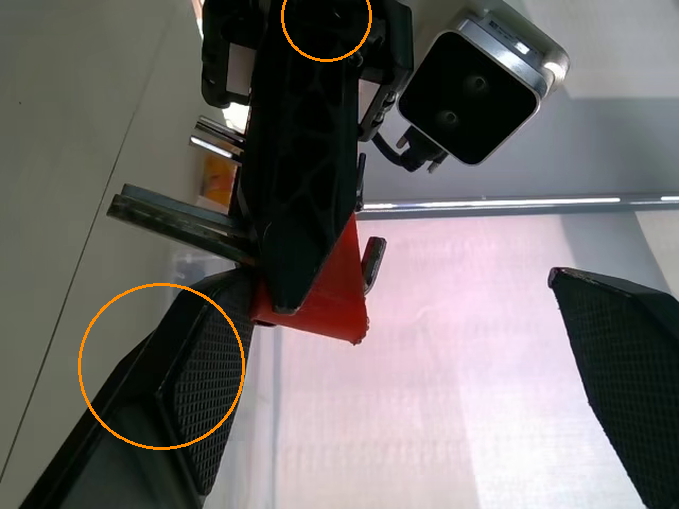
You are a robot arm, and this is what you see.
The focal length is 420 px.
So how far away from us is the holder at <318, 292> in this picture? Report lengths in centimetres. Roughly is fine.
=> Around 10 cm.
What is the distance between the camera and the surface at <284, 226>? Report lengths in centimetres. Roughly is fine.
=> Around 9 cm.
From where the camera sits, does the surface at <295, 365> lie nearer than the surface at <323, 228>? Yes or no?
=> No.
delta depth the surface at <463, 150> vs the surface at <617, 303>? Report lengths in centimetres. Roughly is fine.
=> Around 9 cm.
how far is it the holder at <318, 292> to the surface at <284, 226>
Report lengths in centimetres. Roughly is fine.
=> Around 2 cm.
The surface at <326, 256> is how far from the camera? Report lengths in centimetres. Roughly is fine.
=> Around 10 cm.
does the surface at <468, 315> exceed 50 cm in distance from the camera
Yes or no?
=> Yes.
